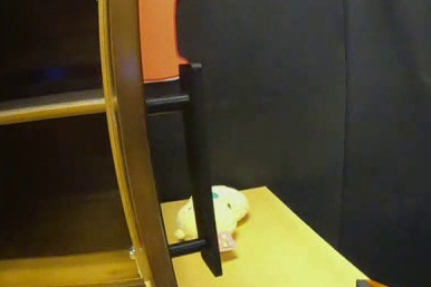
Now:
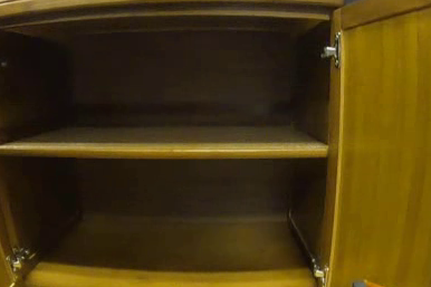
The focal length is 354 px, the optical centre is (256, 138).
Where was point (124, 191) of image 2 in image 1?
out of view
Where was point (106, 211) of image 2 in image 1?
out of view
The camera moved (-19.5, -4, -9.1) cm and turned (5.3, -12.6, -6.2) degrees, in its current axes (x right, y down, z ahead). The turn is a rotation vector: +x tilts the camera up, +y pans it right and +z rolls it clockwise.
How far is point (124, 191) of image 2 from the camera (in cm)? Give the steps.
In image 1: out of view, so can't triangulate
Depth by eye ≈ 86.8 cm
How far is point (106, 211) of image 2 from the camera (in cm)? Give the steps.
In image 1: out of view, so can't triangulate
Depth by eye ≈ 86.7 cm
